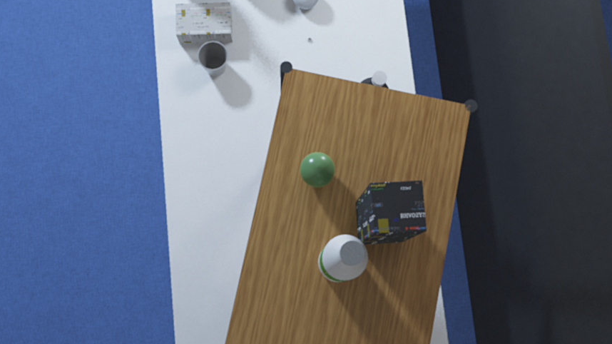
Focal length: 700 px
the box seen at (203, 23) camera depth (metres) = 1.70
closest between the ball seen at (317, 169) and the bottle seen at (343, 258) = bottle
d(the bottle seen at (343, 258), the point at (85, 11)) (metres) = 1.87
point-to-point distance the point at (110, 46)–the point at (414, 223) (metres) = 1.76
